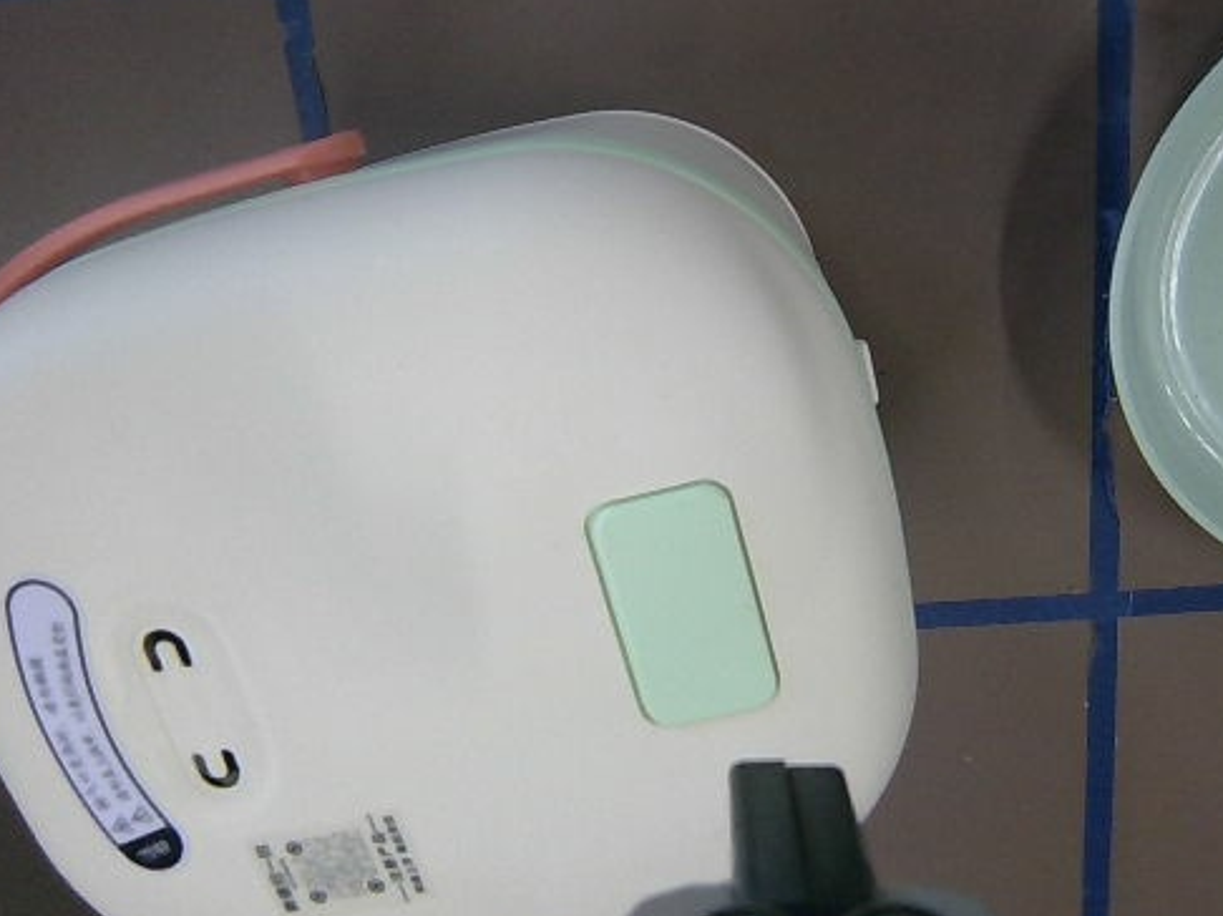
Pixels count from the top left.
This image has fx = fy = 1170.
**Question:** Planning a pinch grasp: is the button seen at (670, 547) narrower than the 60 millimeters finger gap?
(A) No
(B) Yes
**Answer:** (B)

**Question:** camera to the button seen at (670, 547) distance pls
(A) 121 millimeters
(B) 70 millimeters
(C) 358 millimeters
(D) 208 millimeters
**Answer:** (D)

